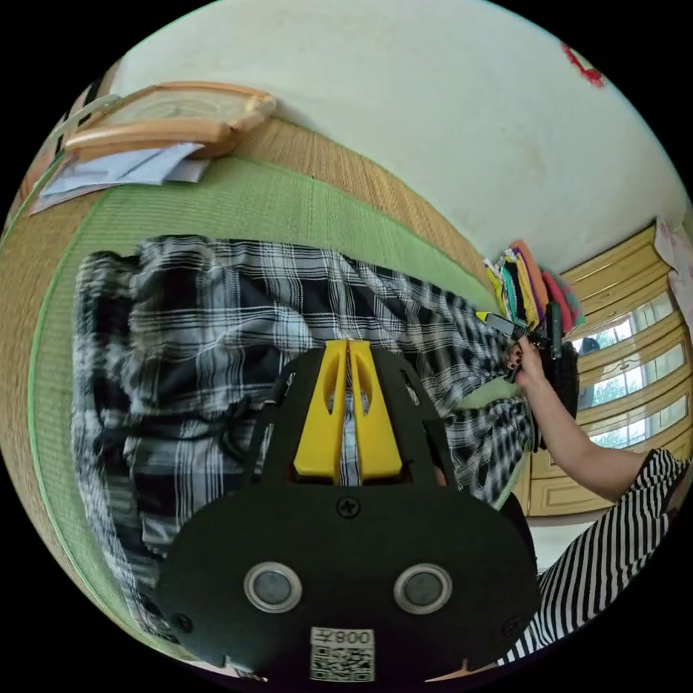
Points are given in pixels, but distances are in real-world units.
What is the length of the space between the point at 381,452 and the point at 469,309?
1.708 feet

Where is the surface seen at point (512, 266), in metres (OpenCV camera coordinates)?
(0.711, -0.345, 0.691)

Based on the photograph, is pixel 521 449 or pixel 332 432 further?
pixel 521 449

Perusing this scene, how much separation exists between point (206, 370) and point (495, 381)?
0.596 m

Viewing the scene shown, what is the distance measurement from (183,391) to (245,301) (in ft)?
0.300

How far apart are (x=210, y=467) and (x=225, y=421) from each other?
0.126ft

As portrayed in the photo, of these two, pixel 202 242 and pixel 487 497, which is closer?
pixel 202 242

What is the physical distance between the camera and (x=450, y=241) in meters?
0.573

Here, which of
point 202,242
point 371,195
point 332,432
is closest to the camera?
point 332,432

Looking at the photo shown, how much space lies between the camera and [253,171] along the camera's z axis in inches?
8.69

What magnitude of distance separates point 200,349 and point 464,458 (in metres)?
0.392

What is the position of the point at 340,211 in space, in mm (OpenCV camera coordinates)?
(-9, -215, 295)

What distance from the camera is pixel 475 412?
35.0cm

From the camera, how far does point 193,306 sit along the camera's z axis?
143 mm

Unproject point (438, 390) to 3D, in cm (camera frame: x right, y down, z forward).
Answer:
(13.9, 6.6, 29.5)

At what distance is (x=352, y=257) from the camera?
27.8 centimetres

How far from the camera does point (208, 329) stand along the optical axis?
150 mm

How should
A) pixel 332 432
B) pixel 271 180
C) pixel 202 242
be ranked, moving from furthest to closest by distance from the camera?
pixel 271 180 > pixel 202 242 > pixel 332 432

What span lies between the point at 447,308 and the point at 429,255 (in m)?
0.141

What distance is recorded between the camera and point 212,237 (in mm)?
170

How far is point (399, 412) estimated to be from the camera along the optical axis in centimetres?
7.9

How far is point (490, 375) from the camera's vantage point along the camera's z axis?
43.4cm

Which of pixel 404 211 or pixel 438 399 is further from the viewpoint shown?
pixel 404 211
